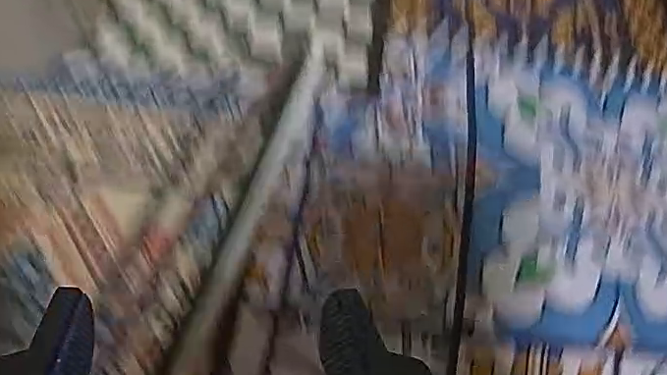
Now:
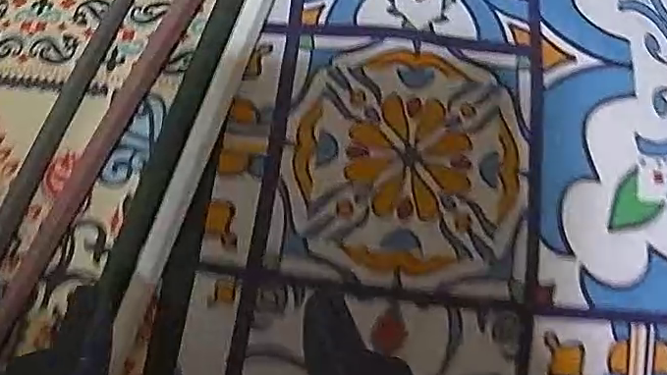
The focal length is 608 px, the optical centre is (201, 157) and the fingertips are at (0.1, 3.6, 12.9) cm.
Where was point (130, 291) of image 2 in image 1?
[199, 318]
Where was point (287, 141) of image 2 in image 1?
[303, 225]
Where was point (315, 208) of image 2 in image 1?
[319, 267]
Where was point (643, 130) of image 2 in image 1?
[545, 220]
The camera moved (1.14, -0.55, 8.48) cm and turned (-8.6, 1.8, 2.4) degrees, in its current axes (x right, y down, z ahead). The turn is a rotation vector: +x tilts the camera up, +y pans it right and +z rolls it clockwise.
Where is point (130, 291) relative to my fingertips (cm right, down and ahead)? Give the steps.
Same point in image 1: (199, 318)
Lens distortion: small
Without the rotation = (199, 318) rotated by (8.6, -1.8, -2.4) degrees = (185, 224)
Shift in y = 224 − 291 = -67 px
Pixels from centre = 224 − 157 = 67 px
Depth = (focal length × move down − pixels from centre × move ahead) / shift = (608 × (-0.55) − 67 × 8.48) / (-67) = (-334.4 − 568.16) / (-67) = -902.56 / (-67) = 13.5 cm
Right of the camera = (x − centre x) × depth / focal length = (130 − 201) × 13.5 / 608 = -1.6 cm
Down from the camera = (y − centre y) × depth / focal length = (291 − 157) × 13.5 / 608 = 3.0 cm
Offset = (right, down, depth) − fingertips = (-1.6, 3.0, 13.5) − (0.1, 3.6, 12.9) = (-1.7, -0.6, 0.6) cm
Would the fingertips close on that exact spot? maybe
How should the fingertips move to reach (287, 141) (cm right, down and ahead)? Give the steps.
Same point in image 1: (303, 225)
Lens distortion: too large to triangulate
Depth ≈ 14.7 cm
Right of the camera = (x − centre x) × depth / focal length = (287 − 201) × 14.7 / 608 = 2.1 cm
Down from the camera = (y − centre y) × depth / focal length = (141 − 157) × 14.7 / 608 = -0.4 cm
Offset = (right, down, depth) − fingertips = (2.1, -0.4, 14.7) − (0.1, 3.6, 12.9) = (2.0, -4.0, 1.8) cm
Would the fingertips close on that exact spot? no
